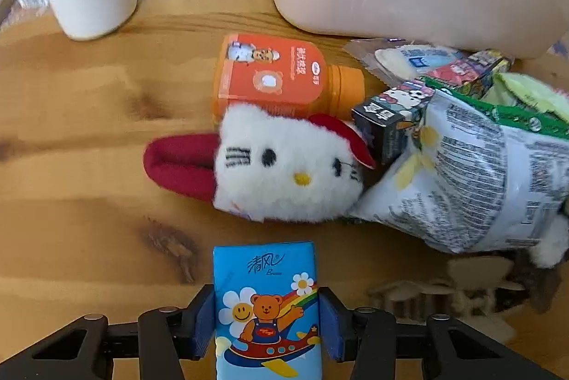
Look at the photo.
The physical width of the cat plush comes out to 5 cm.
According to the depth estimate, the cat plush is 13 cm from the camera.
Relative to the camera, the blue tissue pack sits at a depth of 12 cm.
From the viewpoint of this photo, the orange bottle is 15 cm away.
